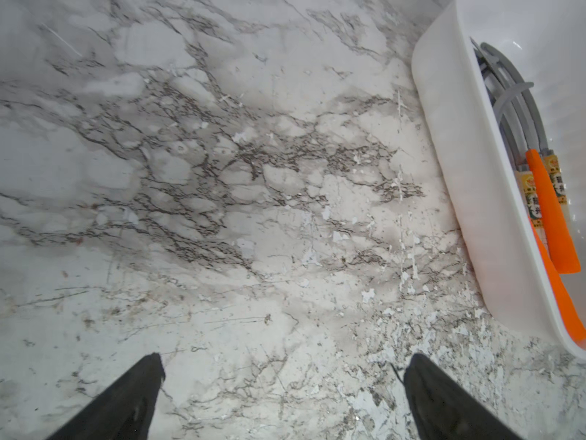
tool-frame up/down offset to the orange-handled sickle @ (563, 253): down by 0.06 metres
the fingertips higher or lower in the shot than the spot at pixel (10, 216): lower
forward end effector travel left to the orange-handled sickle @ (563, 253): 0.17 metres
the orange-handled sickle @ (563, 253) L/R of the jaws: right
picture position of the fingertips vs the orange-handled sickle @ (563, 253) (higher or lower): lower
